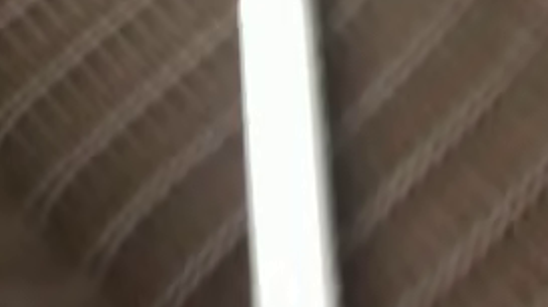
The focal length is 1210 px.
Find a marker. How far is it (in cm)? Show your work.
Location: (286, 137)
Edge pixels: (248, 180), (326, 175)
Span in pixels = √((326 − 248)² + (180 − 175)²) = 78 px
Real span ≈ 1.8 cm
Depth = focal length × real span / span in pixels = 1210 × 1.8 / 78 = 27.9 cm
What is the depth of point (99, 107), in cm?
29.8
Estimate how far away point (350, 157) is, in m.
0.29
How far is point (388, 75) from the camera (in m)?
0.29
